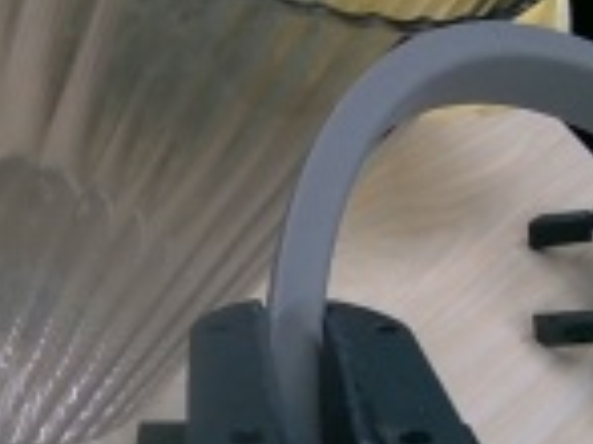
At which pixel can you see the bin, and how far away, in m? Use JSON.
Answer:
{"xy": [42, 143], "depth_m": 0.201}

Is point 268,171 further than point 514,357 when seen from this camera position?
No

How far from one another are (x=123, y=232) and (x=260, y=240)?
0.133 ft

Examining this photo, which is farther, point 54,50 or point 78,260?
point 78,260

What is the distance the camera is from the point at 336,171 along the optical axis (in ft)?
0.442

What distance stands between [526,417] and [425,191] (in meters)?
0.162

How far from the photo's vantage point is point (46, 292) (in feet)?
0.820

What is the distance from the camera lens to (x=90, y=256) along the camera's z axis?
9.29 inches

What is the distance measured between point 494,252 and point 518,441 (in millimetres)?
139

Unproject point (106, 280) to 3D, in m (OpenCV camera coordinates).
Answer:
(-0.054, 0.017, 0.247)

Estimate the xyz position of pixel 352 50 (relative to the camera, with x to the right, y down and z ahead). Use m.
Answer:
(0.011, -0.034, 0.182)

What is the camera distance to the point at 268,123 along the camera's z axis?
0.646 ft

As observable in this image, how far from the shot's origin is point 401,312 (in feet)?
1.669

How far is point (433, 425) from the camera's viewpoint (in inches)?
3.20

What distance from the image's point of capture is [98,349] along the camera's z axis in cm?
28.1

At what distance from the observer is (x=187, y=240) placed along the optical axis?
0.236 m

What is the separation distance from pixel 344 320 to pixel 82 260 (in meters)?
0.144

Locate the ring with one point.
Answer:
(586,102)

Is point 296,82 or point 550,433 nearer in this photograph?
point 296,82
